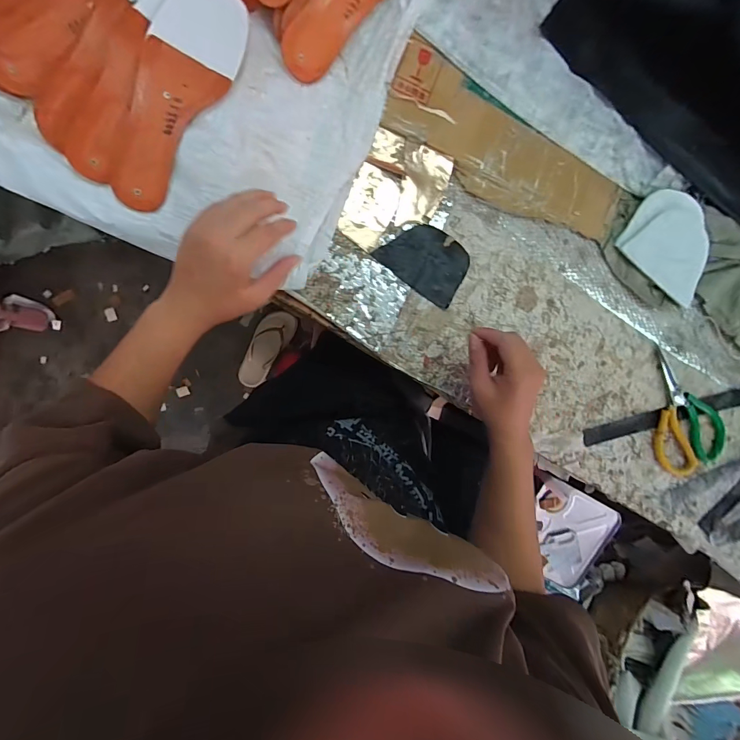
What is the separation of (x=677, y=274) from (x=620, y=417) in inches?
8.12

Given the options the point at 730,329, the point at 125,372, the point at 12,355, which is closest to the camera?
the point at 125,372

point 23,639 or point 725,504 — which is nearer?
point 23,639

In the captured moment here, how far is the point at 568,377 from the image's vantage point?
20.39 inches

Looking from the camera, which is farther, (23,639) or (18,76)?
(18,76)

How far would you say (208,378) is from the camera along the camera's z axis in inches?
45.66

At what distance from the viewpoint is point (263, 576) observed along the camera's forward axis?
0.217 m

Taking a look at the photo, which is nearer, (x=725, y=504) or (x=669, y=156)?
(x=669, y=156)

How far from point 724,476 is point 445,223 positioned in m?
0.546

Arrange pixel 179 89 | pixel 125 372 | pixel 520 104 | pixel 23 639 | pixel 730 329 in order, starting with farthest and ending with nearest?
1. pixel 730 329
2. pixel 520 104
3. pixel 179 89
4. pixel 125 372
5. pixel 23 639

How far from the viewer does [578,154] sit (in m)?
0.483

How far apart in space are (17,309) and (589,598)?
1.699m

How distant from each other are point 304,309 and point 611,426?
1.479ft

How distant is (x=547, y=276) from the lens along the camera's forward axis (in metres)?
0.503

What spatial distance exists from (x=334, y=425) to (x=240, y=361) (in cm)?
73.2

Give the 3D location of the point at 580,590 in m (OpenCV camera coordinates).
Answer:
(0.581, 0.608, 1.042)

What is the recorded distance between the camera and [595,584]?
1.055 meters

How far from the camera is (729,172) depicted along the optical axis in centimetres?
49.9

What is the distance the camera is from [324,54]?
42.3cm

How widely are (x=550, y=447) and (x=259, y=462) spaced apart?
40.4 cm

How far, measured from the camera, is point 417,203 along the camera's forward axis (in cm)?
46.6

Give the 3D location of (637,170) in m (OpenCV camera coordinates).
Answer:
(0.350, -0.261, 0.495)

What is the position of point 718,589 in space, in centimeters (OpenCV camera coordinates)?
(92.7, 58.4, 100.5)
